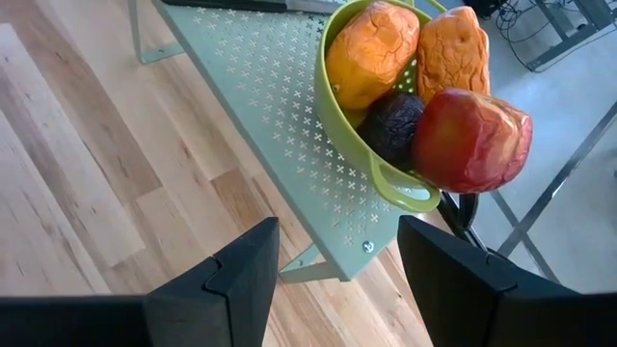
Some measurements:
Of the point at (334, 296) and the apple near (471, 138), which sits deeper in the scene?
The point at (334, 296).
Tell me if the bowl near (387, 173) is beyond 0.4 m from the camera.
No.
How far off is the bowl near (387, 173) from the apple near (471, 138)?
0.050 m.
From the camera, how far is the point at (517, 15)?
2.385 m.
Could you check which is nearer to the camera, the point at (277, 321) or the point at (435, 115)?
The point at (435, 115).
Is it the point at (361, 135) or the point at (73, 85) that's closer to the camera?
The point at (361, 135).
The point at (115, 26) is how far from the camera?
0.374 m.
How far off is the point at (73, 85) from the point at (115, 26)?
0.094 m.
